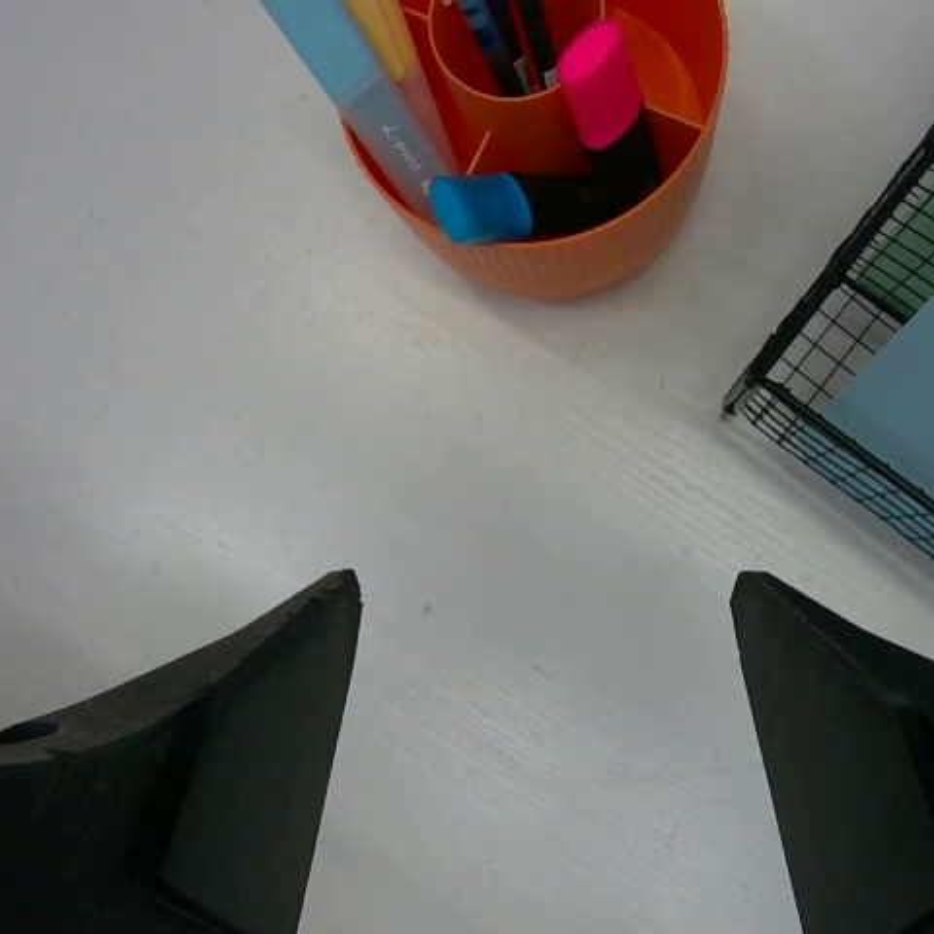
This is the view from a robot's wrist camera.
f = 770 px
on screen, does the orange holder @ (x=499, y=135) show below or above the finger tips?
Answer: Above.
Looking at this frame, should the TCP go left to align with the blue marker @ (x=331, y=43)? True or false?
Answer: True.
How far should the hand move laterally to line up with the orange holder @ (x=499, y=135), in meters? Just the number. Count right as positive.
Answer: -0.017
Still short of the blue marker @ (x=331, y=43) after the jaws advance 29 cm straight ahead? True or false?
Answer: False.
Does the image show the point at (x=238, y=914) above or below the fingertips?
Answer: Below.
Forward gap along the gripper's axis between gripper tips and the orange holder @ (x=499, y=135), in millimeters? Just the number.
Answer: 197
